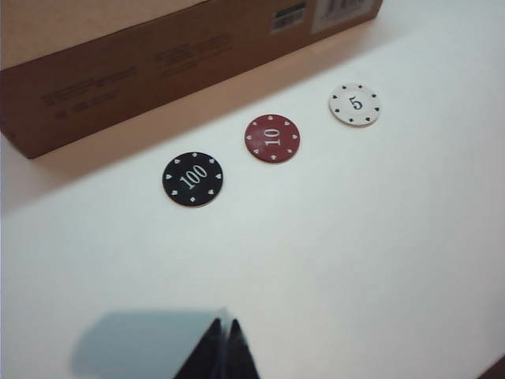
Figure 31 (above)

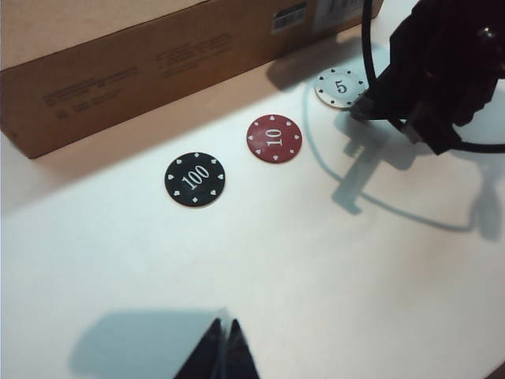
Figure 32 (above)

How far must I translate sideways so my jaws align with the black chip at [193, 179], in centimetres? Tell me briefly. My estimate is 3.4 centimeters to the left.
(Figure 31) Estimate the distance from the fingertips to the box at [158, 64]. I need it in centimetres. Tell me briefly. approx 18.3 centimeters
